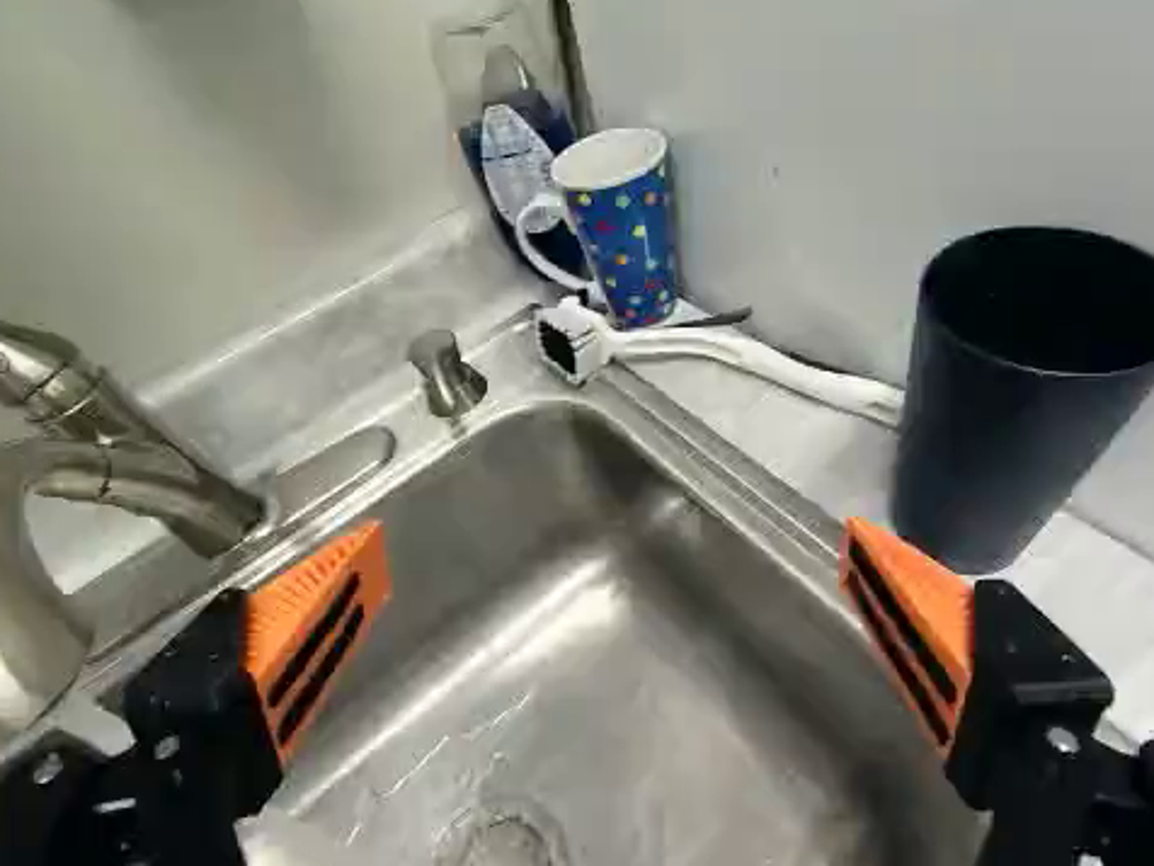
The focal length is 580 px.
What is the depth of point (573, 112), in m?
0.499
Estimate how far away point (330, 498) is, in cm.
44.3
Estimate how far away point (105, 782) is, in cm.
10.1
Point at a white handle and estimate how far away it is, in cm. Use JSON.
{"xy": [534, 204], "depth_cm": 43.7}
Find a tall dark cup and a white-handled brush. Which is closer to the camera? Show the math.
Tall dark cup: pixel (1048, 326), depth ≈ 25.3 cm
White-handled brush: pixel (578, 343), depth ≈ 44.6 cm
Compare the depths: 25.3 < 44.6
Answer: tall dark cup
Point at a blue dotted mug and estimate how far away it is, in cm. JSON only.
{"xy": [612, 175], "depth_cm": 42.0}
